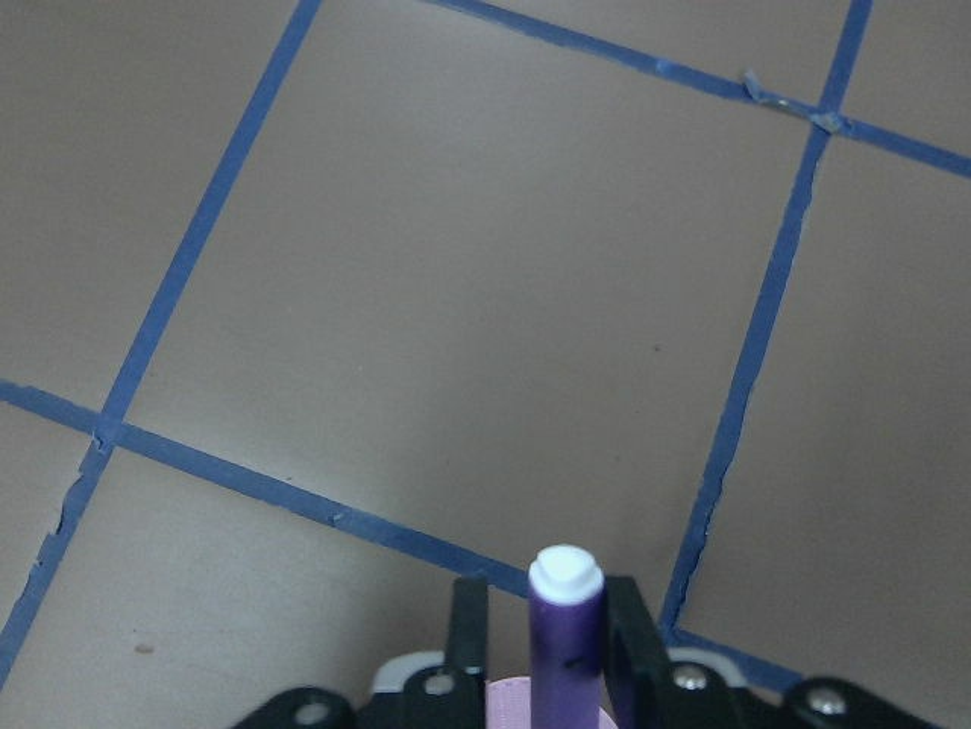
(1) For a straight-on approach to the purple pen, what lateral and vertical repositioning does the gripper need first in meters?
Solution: right by 0.004, up by 0.014
